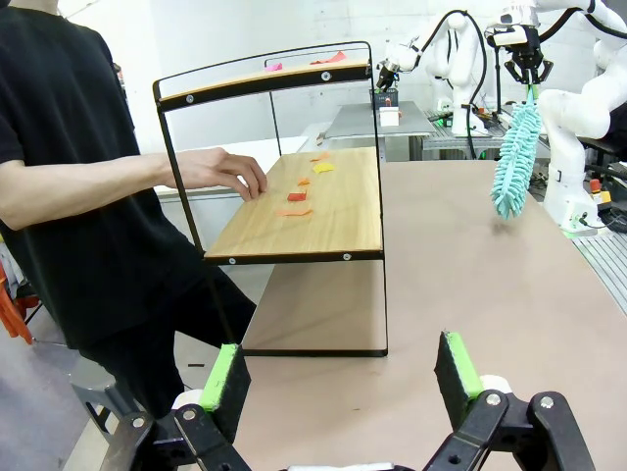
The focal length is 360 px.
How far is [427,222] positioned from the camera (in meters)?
0.72

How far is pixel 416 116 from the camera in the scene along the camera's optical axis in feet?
6.84

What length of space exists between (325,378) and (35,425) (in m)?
1.76

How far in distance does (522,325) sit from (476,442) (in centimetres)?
44.8

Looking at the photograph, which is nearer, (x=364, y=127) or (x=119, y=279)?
(x=119, y=279)

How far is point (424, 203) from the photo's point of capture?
0.81 metres

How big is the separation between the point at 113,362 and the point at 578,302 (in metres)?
0.83

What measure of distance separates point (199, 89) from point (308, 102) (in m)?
3.24

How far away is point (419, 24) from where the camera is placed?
2.86 meters

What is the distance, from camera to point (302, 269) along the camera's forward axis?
2.078 feet

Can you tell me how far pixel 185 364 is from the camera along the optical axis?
61.07 inches

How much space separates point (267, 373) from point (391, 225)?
1.394 ft

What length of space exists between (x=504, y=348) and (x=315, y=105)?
128.04 inches

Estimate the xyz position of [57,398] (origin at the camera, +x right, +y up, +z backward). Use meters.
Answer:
(-1.330, -0.811, -1.348)

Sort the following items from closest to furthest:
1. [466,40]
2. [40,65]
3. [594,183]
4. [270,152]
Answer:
[40,65] < [594,183] < [270,152] < [466,40]

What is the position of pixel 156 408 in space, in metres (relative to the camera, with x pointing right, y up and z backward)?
(-0.361, -0.379, -0.687)

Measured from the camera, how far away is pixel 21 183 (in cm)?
34.4

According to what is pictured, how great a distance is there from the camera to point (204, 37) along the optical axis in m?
2.07

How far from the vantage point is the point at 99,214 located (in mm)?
499

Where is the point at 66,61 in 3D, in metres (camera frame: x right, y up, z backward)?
(-0.406, 0.292, -0.420)

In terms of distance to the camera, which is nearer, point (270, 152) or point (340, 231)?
point (340, 231)

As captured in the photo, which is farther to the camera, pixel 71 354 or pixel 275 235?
pixel 71 354

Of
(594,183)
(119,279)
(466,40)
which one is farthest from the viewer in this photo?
(466,40)
